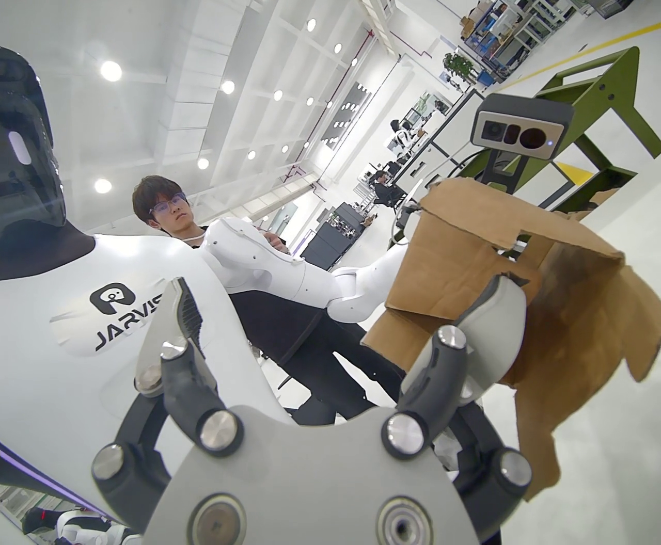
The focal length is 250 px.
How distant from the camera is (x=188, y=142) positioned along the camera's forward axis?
159.37 inches

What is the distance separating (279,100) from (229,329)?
6.009 metres

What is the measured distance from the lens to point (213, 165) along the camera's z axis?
15.536 feet

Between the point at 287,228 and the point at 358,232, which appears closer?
the point at 358,232

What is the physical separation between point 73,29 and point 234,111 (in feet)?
7.639

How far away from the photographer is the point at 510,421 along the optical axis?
35.8cm

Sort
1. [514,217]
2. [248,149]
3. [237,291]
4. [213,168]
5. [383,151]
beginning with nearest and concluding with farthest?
[514,217] < [237,291] < [213,168] < [248,149] < [383,151]

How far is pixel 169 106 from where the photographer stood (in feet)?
11.546

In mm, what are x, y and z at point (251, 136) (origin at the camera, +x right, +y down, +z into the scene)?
(-1473, -2656, 5191)

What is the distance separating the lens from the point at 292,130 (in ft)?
19.707

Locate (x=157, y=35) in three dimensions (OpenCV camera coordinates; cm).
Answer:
(-204.6, -283.9, 287.0)

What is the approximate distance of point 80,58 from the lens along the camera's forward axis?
2431 mm

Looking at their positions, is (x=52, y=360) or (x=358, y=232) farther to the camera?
(x=358, y=232)

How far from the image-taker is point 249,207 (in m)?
5.997

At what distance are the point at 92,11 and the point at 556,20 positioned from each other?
670.6cm

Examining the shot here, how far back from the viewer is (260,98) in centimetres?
474.6

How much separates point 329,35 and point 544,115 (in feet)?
22.466

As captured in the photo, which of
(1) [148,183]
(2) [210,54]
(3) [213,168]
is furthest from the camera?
(3) [213,168]

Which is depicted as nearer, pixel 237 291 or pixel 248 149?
pixel 237 291

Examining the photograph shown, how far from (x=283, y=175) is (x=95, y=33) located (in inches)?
171.54

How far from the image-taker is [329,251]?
4515mm

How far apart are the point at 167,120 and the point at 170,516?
15.595 ft

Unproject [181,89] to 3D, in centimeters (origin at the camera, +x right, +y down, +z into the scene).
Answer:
(-199.3, -247.7, 341.3)
